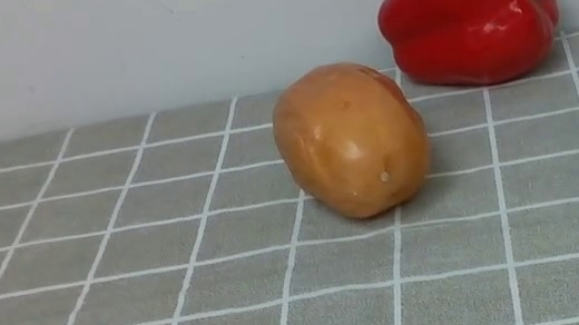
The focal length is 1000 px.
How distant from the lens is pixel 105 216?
0.469 m

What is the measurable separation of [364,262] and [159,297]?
0.082 meters

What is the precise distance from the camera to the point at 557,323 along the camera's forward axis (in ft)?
1.098

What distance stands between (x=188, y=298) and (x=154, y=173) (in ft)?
0.343

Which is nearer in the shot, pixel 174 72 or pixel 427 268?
pixel 427 268

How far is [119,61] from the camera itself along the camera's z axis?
21.37 inches

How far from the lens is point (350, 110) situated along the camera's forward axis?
0.404 meters

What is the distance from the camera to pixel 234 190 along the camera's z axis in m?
0.461

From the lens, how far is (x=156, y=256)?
0.431m

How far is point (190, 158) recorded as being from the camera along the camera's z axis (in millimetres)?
495

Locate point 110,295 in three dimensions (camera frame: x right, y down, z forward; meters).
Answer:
(-0.071, 0.054, 0.416)

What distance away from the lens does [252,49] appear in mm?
536

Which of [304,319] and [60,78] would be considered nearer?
[304,319]

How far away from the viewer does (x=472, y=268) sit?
1.222 feet

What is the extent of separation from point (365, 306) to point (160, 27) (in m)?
0.222

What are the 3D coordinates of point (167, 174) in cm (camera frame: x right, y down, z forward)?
(-5.6, 0.6, 48.8)

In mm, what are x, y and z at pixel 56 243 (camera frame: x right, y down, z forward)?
(-100, 36, 460)

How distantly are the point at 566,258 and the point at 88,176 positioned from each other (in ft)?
0.799

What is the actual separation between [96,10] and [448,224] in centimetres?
22.5

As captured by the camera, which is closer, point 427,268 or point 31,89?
point 427,268
